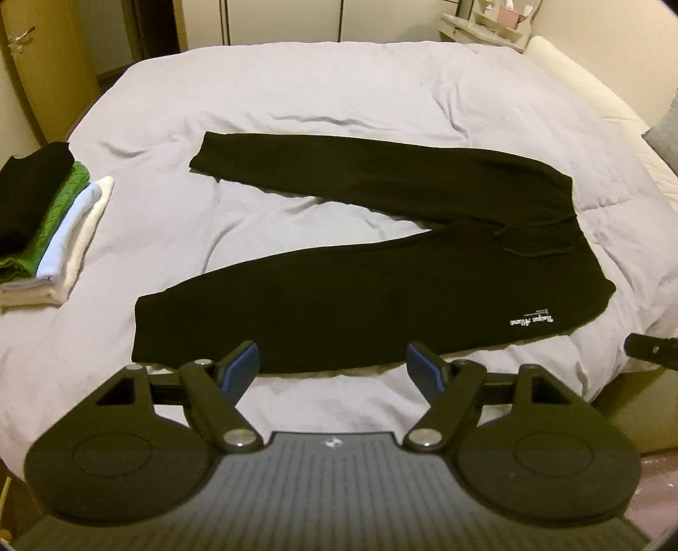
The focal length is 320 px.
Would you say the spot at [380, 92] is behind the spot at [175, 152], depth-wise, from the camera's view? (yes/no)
Yes.
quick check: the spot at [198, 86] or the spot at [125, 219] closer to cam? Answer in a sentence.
Out of the spot at [198, 86] and the spot at [125, 219], closest to the camera is the spot at [125, 219].
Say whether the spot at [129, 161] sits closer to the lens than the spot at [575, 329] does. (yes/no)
No.
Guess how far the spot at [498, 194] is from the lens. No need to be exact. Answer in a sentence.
The camera sees the spot at [498, 194] at a depth of 61cm.
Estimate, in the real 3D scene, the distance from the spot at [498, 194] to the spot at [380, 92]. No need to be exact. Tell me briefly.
Straight-line distance, the spot at [498, 194] to the spot at [380, 92]: 51cm.
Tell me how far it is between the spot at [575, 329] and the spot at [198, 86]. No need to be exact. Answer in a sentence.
The spot at [575, 329] and the spot at [198, 86] are 119cm apart.
